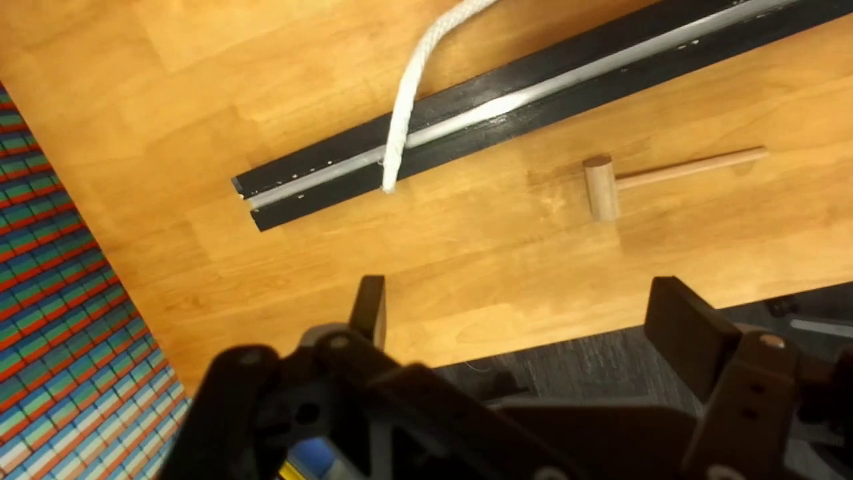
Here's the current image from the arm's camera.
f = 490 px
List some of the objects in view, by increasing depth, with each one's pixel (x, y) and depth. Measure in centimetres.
black metal rail: [658, 19]; 43.0 cm
white rope: [402, 112]; 47.2 cm
wooden mallet: [603, 187]; 51.4 cm

